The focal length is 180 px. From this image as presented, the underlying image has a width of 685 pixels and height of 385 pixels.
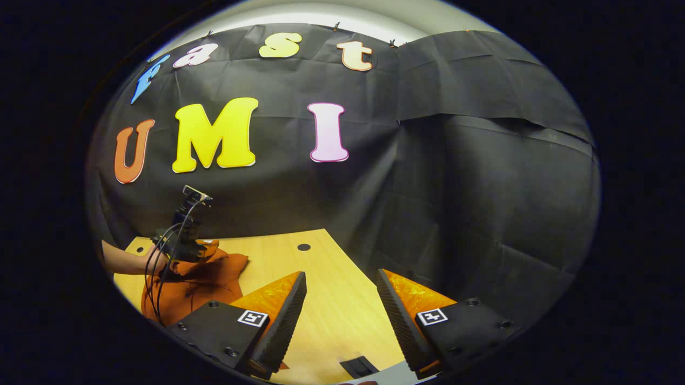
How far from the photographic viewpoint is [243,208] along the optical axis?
61.0 centimetres

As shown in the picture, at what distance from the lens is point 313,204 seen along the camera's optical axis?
75.4cm

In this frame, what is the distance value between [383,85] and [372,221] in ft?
2.835

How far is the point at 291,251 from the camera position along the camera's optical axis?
0.603 metres

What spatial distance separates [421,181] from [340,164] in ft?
1.285

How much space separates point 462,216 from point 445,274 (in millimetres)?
317

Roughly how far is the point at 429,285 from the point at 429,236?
0.294 meters

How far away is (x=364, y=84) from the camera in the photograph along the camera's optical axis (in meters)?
0.717

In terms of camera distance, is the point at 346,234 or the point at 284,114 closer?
the point at 284,114

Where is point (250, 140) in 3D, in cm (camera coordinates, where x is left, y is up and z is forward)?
(34.0, 22.0, 55.0)

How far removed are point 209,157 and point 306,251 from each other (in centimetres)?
54.7

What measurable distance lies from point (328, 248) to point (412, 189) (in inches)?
19.93

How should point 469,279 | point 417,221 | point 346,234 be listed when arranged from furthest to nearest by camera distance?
point 346,234 → point 417,221 → point 469,279

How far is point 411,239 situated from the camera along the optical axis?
2.598 feet

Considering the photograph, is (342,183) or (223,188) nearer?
(223,188)

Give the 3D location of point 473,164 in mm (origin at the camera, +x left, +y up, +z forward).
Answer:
(-512, 126, 528)

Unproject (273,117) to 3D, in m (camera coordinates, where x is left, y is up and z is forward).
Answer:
(0.267, 0.331, 0.573)

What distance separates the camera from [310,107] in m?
0.635

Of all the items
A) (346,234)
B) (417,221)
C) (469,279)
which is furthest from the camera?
(346,234)

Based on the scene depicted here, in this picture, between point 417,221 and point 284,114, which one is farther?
point 417,221

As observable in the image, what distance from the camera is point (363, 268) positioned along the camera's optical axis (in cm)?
98.9

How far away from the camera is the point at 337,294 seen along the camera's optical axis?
1.301 feet

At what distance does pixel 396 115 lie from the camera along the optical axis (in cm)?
82.3
